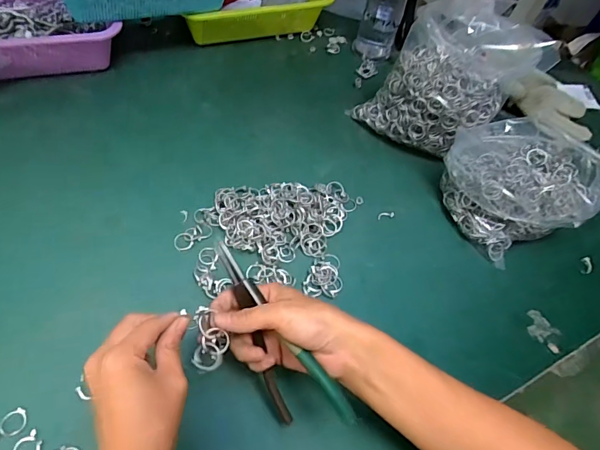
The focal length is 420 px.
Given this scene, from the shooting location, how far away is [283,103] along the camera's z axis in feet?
2.104

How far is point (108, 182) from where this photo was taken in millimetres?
511

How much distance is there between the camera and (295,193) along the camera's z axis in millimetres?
521

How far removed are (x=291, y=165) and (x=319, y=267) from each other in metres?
0.159

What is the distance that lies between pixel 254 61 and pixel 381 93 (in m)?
0.224

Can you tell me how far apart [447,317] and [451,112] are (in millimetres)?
244

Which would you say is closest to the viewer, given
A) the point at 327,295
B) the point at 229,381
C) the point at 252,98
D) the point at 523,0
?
the point at 229,381

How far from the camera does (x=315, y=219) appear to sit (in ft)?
1.658

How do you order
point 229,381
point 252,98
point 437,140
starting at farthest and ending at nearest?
point 252,98
point 437,140
point 229,381

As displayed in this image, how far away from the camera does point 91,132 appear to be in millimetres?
550

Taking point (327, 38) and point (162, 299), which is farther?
point (327, 38)

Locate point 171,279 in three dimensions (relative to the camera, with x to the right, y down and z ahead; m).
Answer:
(-0.140, 0.058, 0.448)

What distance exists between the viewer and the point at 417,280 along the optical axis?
51.3 centimetres

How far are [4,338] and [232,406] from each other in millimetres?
235

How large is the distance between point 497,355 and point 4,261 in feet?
1.784

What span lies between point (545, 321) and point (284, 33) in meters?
0.569

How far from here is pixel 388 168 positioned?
58.4 centimetres

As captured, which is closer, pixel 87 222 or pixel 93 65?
pixel 87 222

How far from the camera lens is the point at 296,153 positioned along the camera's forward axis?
0.584 m

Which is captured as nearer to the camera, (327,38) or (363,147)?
(363,147)

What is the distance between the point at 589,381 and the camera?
123.8 centimetres

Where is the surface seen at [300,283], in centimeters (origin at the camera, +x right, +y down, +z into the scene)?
(-0.1, 6.3, 46.8)

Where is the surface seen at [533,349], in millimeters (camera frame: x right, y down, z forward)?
(245, 131, 482)
